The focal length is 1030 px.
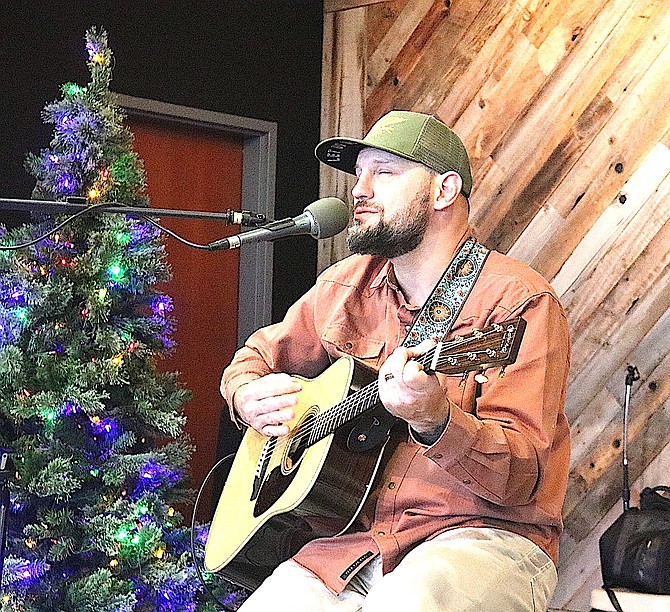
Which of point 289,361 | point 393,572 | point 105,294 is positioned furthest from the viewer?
point 105,294

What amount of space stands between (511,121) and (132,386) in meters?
1.82

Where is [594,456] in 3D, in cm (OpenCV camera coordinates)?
(91, 53, 361)

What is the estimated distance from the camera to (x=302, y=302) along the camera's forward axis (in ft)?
8.27

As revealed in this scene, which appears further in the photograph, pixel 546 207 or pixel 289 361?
pixel 546 207

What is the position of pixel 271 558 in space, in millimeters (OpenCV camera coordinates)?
(-138, 549, 2236)

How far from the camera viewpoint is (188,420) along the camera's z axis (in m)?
4.18

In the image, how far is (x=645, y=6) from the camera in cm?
361

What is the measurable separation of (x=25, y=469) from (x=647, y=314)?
82.2 inches

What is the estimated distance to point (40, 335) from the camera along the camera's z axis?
9.62 feet

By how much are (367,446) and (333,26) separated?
2.93 meters

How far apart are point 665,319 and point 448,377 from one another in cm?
170

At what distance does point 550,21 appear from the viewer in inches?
151

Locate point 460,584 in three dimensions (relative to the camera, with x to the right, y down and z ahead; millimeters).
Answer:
(219, 486, 1796)

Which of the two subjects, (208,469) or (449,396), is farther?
(208,469)

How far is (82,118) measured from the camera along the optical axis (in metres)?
3.00

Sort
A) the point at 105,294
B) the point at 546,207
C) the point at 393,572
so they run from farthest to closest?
the point at 546,207 → the point at 105,294 → the point at 393,572

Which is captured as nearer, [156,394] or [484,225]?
[156,394]

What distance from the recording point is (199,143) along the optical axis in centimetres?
429

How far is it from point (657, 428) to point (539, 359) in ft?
5.50

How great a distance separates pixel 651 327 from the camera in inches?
139

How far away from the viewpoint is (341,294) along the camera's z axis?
2.40m

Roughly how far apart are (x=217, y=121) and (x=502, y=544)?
2718 mm
